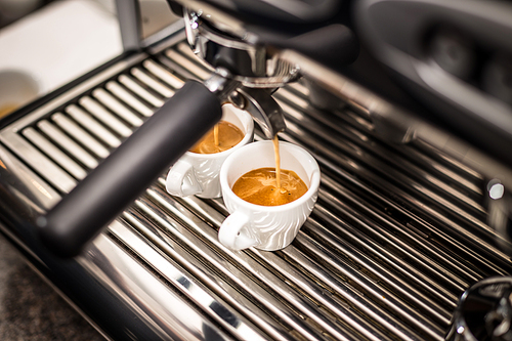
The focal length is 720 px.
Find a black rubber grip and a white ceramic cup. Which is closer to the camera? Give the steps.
Black rubber grip: at (130, 169), depth ≈ 37.9 cm
White ceramic cup: at (260, 216), depth ≈ 45.3 cm
Depths: 37.9 < 45.3
Closer: black rubber grip
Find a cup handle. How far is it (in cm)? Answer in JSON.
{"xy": [236, 231], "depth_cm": 45.0}
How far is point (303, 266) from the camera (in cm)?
46.7
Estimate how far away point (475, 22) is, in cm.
31.4
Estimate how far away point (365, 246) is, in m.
0.478
